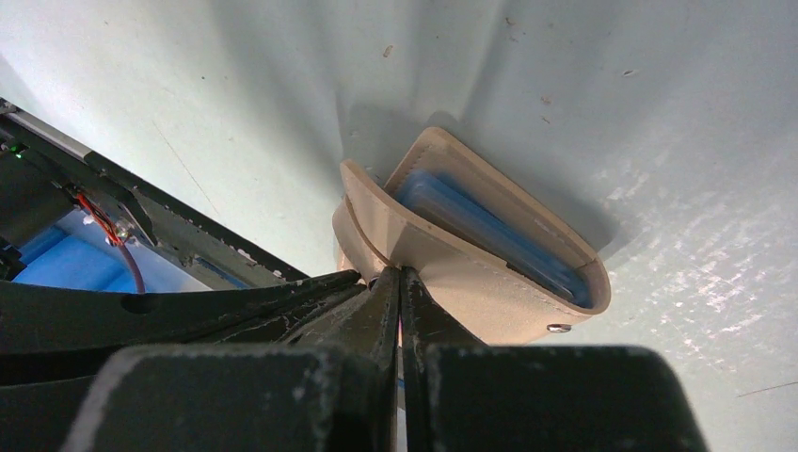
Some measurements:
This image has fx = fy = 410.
the tan bifold card holder at (502,306) left or right of hand:
right
